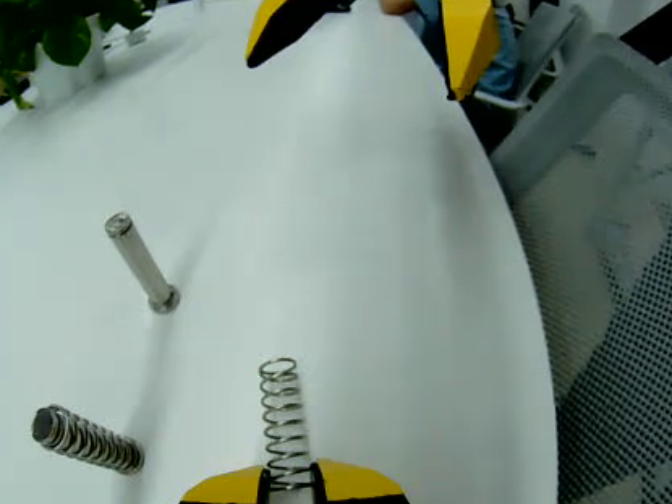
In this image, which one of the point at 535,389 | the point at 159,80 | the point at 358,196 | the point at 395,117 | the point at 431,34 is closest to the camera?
the point at 535,389

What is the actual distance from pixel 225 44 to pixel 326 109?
0.33 m

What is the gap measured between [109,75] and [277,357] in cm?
59.6

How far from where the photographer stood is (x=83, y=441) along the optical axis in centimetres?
7.6

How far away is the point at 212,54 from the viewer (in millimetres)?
446

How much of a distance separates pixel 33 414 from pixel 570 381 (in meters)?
0.30

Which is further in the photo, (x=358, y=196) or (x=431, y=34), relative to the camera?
(x=431, y=34)

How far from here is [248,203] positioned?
0.690ft

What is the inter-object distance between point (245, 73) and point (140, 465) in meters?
0.41

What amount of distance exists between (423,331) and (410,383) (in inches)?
1.08

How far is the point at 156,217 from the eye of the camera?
0.20 metres

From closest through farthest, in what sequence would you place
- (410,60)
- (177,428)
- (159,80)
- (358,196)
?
(177,428) < (358,196) < (159,80) < (410,60)

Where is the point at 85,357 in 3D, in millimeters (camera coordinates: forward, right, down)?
(136, -129, 50)

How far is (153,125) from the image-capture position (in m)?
0.29

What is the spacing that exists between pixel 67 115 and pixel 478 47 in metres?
0.50

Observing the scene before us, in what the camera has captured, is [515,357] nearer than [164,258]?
Yes

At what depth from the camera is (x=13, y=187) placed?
0.803 feet

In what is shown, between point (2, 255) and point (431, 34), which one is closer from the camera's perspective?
point (2, 255)

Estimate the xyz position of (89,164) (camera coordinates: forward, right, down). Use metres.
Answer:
(0.252, -0.221, -0.092)

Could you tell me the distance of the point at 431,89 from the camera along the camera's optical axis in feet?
1.16

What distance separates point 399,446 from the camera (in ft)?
0.40

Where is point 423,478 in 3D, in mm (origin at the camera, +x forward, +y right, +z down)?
(113, 39, 88)

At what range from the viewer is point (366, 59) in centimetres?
41.3
